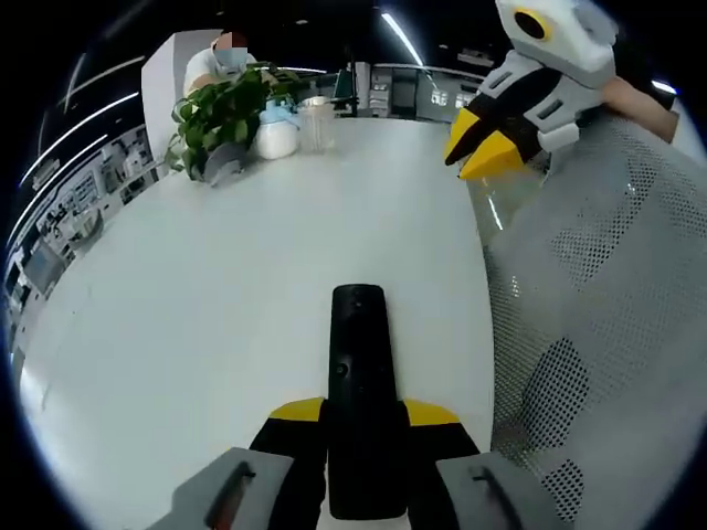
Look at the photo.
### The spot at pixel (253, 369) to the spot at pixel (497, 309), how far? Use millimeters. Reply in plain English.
Going straight from the spot at pixel (253, 369) to the spot at pixel (497, 309) covers 195 mm.

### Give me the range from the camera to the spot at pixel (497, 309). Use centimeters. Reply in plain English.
In this image, the depth of the spot at pixel (497, 309) is roughly 17.6 cm.

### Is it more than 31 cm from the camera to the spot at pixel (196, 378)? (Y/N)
N.

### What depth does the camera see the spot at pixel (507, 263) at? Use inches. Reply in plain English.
The distance between the lens and the spot at pixel (507, 263) is 7.5 in.

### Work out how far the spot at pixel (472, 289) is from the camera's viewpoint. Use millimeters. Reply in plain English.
The spot at pixel (472, 289) is at a depth of 186 mm.

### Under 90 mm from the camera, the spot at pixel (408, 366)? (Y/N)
N.

